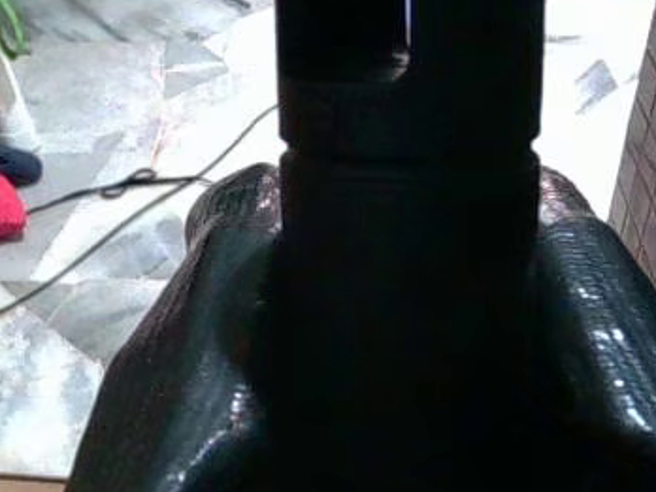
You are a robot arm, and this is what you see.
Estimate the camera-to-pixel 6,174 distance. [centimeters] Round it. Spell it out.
One hundred thirty-four centimetres.
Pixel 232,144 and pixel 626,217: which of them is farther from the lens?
Pixel 232,144.
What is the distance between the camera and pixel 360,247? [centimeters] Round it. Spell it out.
Six centimetres.
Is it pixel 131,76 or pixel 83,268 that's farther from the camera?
Pixel 131,76.
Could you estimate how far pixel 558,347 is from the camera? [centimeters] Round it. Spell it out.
Six centimetres.
